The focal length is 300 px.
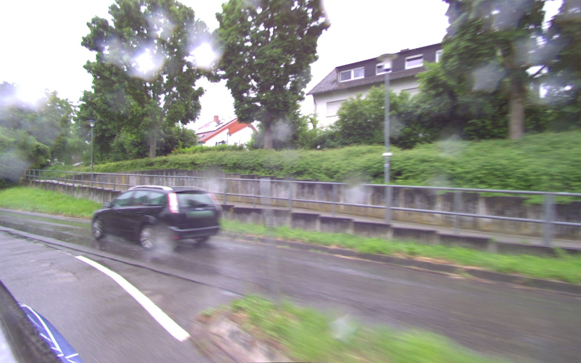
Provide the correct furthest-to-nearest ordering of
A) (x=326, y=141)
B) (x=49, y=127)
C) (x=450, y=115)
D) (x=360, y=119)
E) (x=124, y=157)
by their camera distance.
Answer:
(x=49, y=127), (x=124, y=157), (x=326, y=141), (x=360, y=119), (x=450, y=115)

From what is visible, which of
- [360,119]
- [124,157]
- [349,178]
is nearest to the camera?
[349,178]

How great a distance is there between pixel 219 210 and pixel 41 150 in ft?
111

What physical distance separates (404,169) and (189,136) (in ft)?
73.0

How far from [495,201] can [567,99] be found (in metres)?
8.73

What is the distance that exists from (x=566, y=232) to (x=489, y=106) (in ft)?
26.7

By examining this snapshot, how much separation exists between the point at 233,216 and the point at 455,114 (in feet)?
39.5

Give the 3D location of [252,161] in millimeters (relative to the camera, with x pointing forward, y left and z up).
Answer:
(13358, 1493, 798)

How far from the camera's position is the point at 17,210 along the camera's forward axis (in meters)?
18.7

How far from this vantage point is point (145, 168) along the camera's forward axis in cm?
1905

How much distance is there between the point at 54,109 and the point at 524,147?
54.3 m

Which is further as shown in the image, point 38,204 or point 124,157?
point 124,157

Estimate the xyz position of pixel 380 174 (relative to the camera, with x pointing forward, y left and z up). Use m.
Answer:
(10.25, -3.20, 0.21)

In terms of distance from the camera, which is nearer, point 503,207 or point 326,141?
point 503,207

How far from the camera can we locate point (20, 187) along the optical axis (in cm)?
2690

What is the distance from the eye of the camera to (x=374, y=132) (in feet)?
52.9

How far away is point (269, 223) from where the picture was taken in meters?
9.35

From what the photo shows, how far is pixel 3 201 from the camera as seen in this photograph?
21.2m

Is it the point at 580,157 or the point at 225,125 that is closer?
the point at 580,157

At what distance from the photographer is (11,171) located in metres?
26.3

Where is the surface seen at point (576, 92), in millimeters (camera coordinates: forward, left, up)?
(12565, -12092, 3569)

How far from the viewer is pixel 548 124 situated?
1312 cm

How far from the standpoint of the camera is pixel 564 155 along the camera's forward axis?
24.8ft
